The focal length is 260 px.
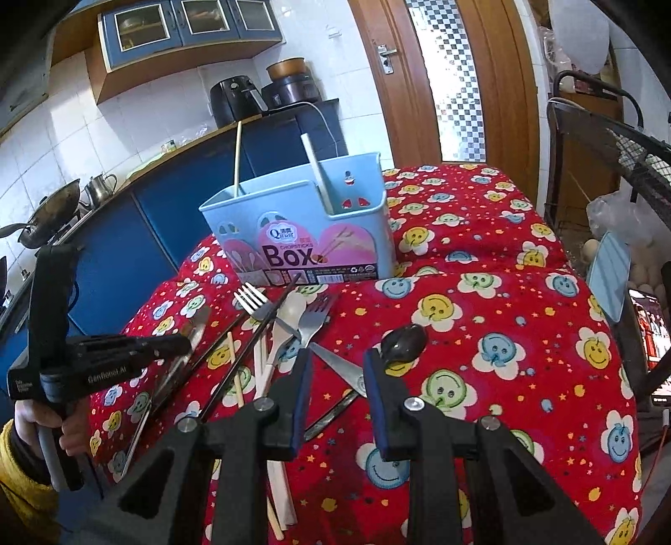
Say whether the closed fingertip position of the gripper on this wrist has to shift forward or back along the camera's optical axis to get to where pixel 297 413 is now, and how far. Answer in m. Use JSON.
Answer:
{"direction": "back", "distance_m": 0.050}

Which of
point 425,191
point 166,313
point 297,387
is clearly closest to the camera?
point 297,387

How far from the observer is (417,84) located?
958 millimetres

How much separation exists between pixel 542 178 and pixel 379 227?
140.8cm

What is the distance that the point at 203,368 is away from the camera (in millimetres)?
214

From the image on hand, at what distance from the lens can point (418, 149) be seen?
1236mm

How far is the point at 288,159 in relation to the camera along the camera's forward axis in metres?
1.06

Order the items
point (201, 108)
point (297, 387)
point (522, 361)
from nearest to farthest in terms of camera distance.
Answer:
point (297, 387) < point (522, 361) < point (201, 108)

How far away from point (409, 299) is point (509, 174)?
54.10 inches

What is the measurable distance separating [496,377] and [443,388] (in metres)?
0.04

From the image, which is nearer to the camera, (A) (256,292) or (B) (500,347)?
(B) (500,347)

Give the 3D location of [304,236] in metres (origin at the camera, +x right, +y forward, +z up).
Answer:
(-0.029, 0.227, 0.049)

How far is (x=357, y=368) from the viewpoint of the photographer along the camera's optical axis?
0.559 feet

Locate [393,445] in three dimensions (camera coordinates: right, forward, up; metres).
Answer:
(0.017, 0.065, -0.046)

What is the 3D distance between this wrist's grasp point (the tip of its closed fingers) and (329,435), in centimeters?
5.5

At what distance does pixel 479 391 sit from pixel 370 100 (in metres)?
1.55

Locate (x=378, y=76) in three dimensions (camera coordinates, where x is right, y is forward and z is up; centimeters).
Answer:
(22.7, 100.8, 115.0)

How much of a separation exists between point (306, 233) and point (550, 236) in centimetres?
27.4

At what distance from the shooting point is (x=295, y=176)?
252 millimetres

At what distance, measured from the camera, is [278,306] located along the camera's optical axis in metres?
0.24

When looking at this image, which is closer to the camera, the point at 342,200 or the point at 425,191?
the point at 342,200

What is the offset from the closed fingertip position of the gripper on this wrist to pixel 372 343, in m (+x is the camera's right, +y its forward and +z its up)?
(0.026, 0.058, -0.002)

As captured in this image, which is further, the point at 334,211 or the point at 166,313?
the point at 166,313

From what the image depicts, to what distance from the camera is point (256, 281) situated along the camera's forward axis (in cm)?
29.1

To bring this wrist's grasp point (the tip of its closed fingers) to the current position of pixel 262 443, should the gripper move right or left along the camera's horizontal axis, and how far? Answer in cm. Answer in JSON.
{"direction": "left", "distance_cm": 2.3}

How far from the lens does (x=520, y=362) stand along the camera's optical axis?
0.14 meters

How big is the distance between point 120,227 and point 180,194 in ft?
0.76
